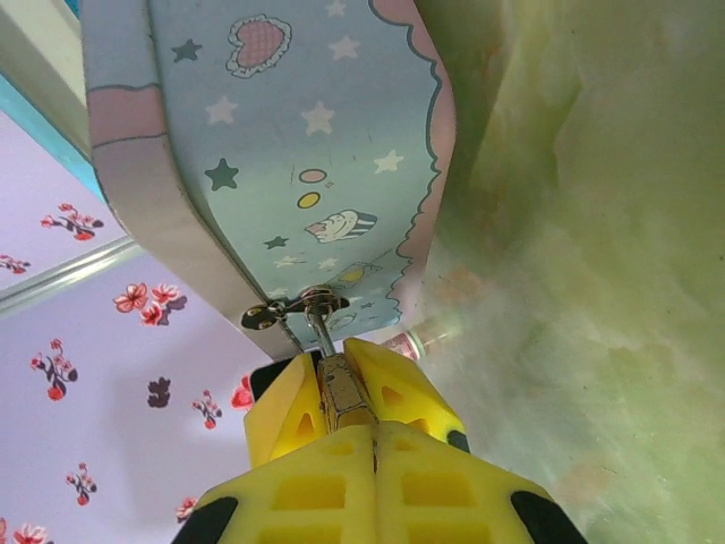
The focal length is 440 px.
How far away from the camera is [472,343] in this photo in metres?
0.239

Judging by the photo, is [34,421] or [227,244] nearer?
[227,244]

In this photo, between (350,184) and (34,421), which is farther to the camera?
(34,421)

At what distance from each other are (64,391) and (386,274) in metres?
0.910

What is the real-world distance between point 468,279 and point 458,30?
4.30 inches

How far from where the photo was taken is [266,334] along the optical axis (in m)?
0.175

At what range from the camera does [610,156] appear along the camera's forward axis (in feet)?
0.300

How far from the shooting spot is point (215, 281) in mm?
124

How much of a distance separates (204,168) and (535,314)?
120 millimetres

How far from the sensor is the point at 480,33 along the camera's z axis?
112 mm

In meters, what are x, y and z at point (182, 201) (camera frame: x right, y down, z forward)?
(-0.038, -0.015, 0.091)

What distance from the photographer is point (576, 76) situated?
0.295ft

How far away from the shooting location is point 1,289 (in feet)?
2.736

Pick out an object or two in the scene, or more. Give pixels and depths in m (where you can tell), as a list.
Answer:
- brass padlock (341, 391): 0.105 m
- small white bottle (425, 338)

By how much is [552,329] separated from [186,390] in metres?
0.806

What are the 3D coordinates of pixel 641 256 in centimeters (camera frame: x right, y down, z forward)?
(6.0, -0.4, 9.6)

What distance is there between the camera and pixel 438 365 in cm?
34.8
